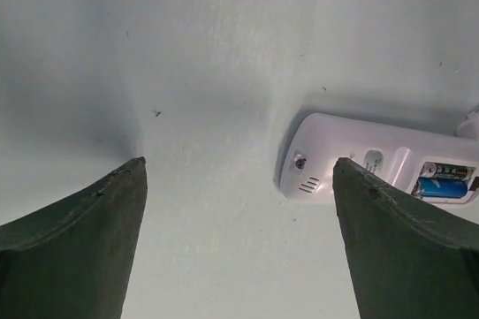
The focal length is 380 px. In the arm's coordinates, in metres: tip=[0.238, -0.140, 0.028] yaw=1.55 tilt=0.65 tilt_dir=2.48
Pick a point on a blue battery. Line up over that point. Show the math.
Blue battery: at (432, 188)
Where the gripper would land: (222, 148)
Gap right in the picture ≈ 0.114 m
Gap up in the picture ≈ -0.039 m
Picture right, in the arm's axes = (cos(yaw), sin(yaw)) = (cos(1.55), sin(1.55)) = (0.021, 1.000)
Picture up, in the arm's axes = (-sin(yaw), cos(yaw)) = (-1.000, 0.021)
Move = gap right * picture right + gap up * picture up = 0.114 * (0.021, 1.000) + (-0.039) * (-1.000, 0.021) = (0.041, 0.113) m
Goal = tip + move = (0.238, -0.140) + (0.041, 0.113) = (0.279, -0.027) m
Distance to move = sqrt(0.041^2 + 0.113^2) = 0.120 m
Lined up before the move (within 0.02 m)? 0.120 >= 0.02, so no
